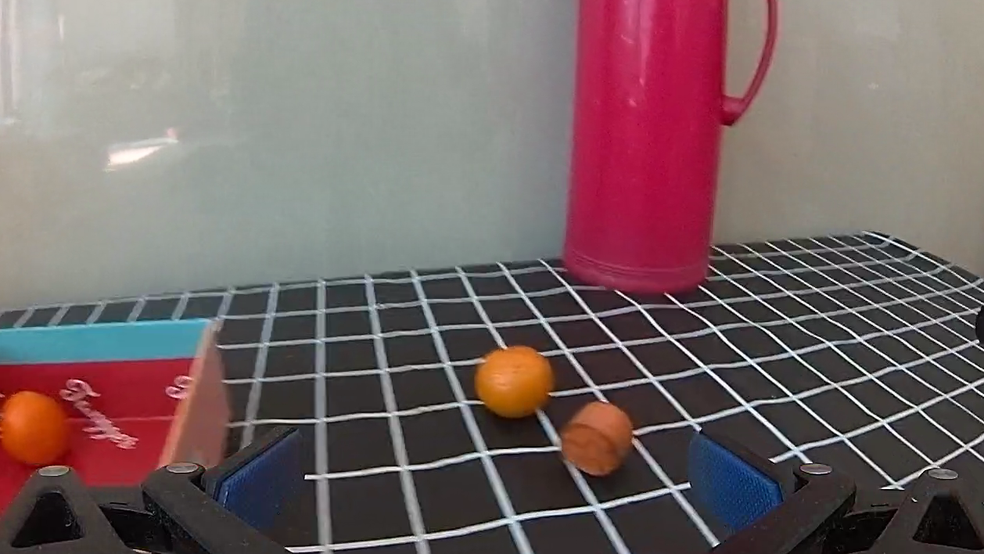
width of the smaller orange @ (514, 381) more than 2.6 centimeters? Yes
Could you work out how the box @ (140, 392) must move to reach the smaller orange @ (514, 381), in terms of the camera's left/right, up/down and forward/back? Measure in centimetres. 20.2 centimeters right; 1.0 centimeters up; 2.0 centimeters forward
